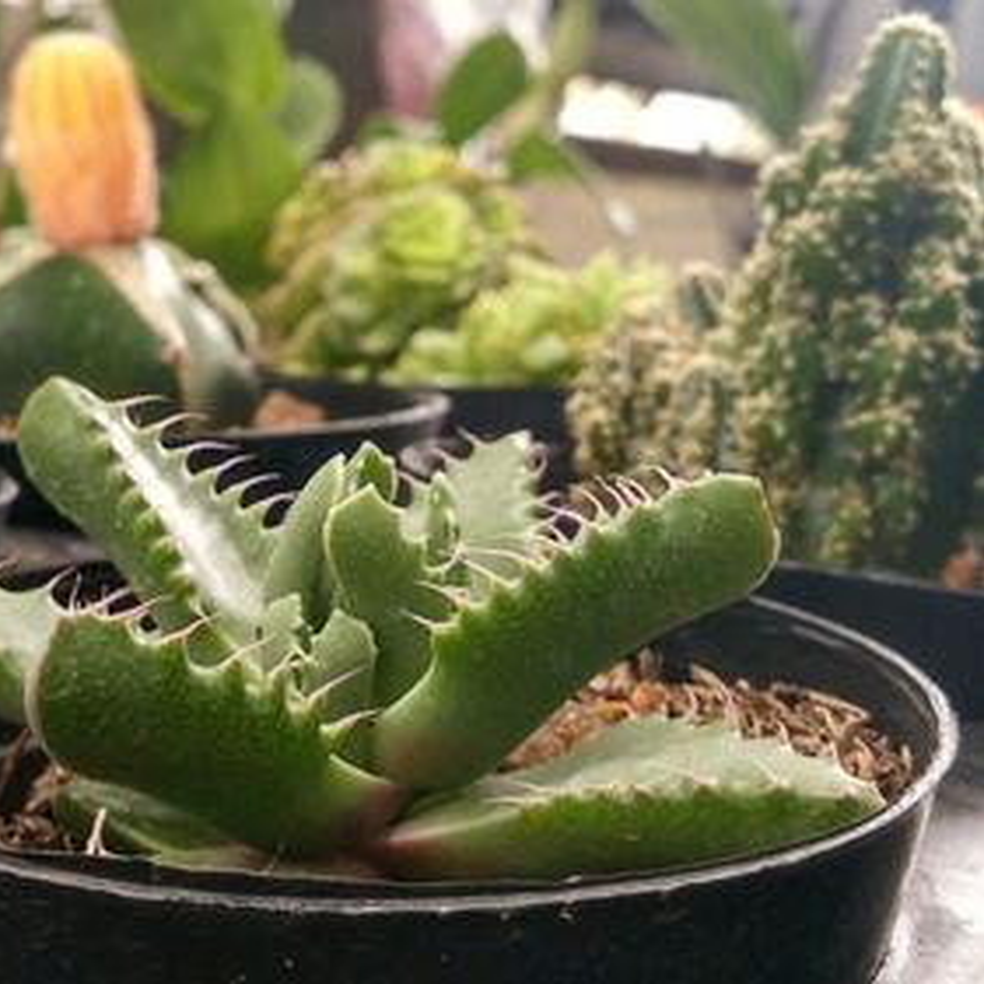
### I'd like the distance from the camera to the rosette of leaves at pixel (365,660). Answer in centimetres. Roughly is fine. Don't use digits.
twenty-seven centimetres

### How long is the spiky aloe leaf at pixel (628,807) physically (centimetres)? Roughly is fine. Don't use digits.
five centimetres

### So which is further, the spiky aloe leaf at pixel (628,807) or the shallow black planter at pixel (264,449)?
the shallow black planter

